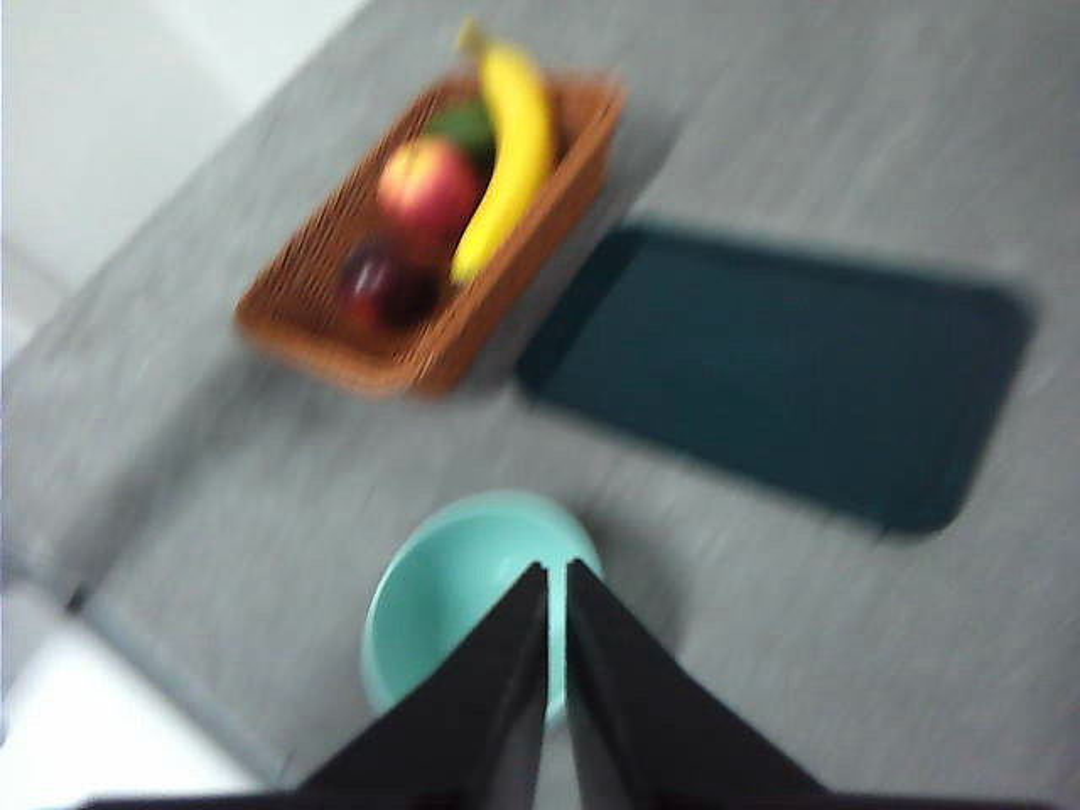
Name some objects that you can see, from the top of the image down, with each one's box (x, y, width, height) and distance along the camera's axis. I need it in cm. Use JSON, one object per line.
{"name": "yellow banana", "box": [452, 19, 103, 265], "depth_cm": 54.7}
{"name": "brown wicker basket", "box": [236, 76, 388, 319], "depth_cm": 56.7}
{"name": "green avocado", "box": [424, 98, 72, 72], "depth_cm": 56.9}
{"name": "red apple", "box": [378, 135, 106, 120], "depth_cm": 53.6}
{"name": "black tray", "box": [518, 226, 513, 306], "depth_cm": 40.3}
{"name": "red apple", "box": [339, 240, 101, 89], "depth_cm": 50.1}
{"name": "turquoise bowl", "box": [361, 491, 240, 233], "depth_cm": 40.4}

